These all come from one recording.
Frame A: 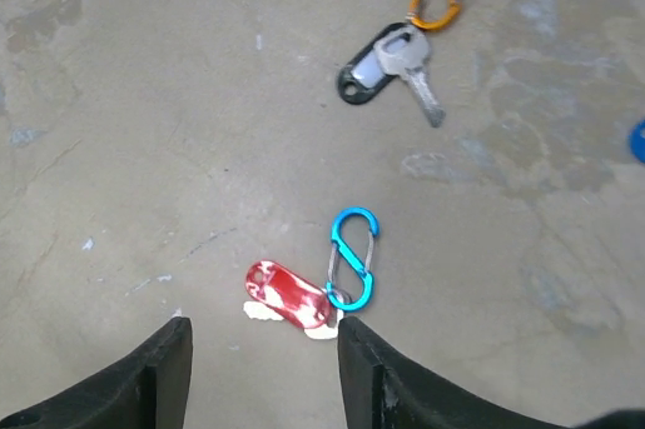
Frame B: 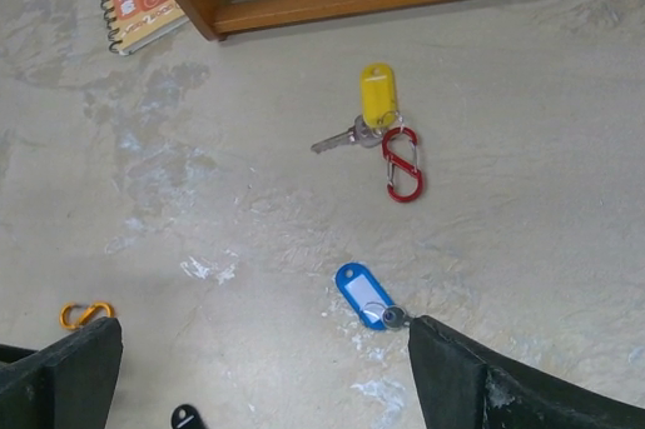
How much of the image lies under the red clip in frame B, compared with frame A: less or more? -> more
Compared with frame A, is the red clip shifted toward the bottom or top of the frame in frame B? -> top
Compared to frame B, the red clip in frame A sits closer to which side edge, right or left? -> left
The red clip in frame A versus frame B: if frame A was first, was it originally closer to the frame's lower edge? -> yes
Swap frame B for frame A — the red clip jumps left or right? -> left
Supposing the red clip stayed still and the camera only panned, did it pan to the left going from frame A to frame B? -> yes
